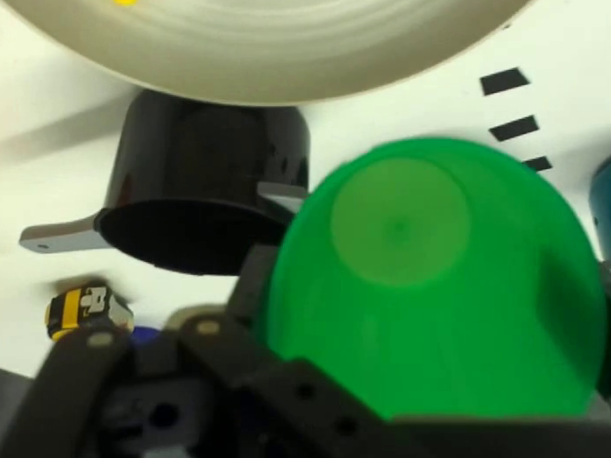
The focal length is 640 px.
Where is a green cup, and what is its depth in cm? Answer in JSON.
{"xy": [436, 299], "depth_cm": 15.7}
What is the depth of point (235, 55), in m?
0.320
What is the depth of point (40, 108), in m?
0.387
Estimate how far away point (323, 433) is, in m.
0.084
